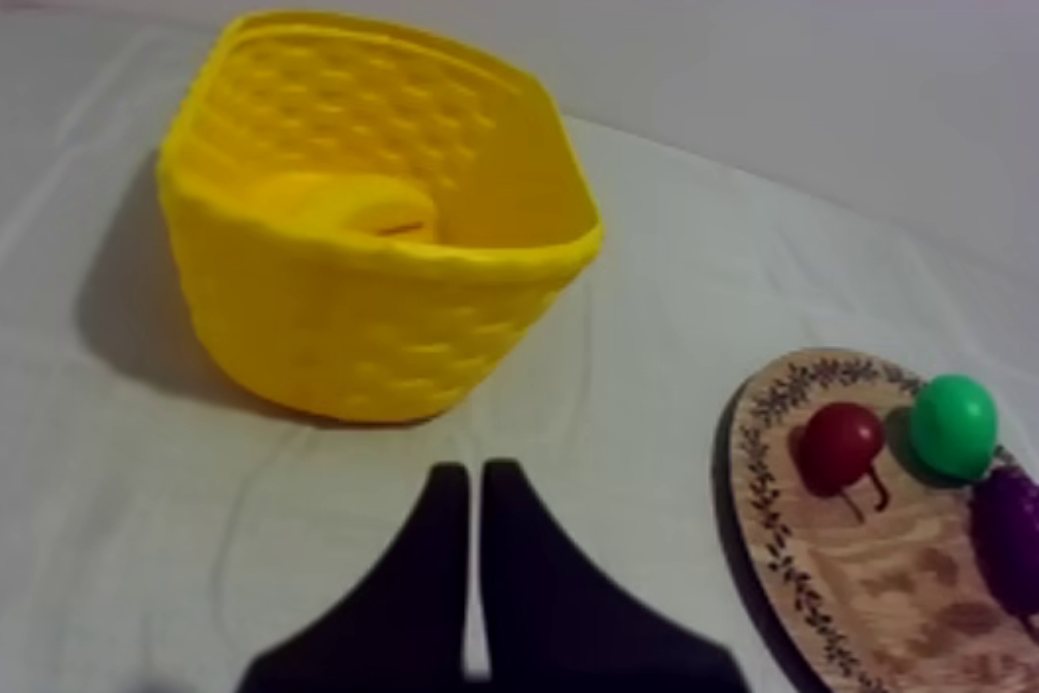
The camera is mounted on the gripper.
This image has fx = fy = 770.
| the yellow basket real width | 18 centimetres. |
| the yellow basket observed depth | 31 centimetres. |
